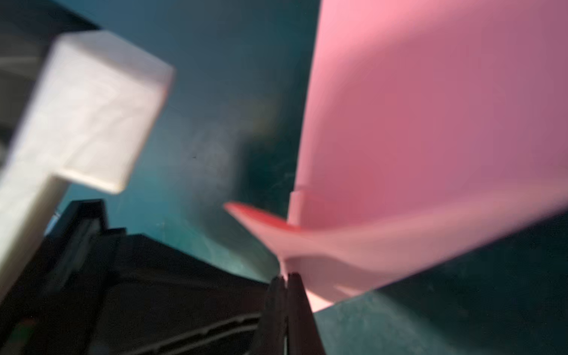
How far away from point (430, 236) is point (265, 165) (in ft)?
0.211

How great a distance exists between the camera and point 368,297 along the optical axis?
101 mm

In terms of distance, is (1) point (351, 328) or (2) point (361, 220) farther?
(1) point (351, 328)

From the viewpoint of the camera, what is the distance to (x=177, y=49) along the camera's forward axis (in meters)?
0.120

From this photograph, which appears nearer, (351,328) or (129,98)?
(129,98)

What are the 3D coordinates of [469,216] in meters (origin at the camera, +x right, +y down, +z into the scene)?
(0.048, 0.009, 0.069)

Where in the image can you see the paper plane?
(463, 92)

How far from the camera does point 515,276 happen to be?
0.069 m

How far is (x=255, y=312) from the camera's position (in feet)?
0.326

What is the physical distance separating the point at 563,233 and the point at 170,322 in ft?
0.340

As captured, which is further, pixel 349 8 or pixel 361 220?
pixel 361 220

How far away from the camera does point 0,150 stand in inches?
1.73

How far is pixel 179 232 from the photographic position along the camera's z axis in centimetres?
18.8

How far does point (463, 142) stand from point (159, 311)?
9.5cm

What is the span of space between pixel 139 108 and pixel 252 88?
0.056 m

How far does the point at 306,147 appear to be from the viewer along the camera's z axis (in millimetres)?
93

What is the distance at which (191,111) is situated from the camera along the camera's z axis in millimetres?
130

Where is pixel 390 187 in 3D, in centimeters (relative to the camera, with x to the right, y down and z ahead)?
(3.2, 0.2, 7.8)
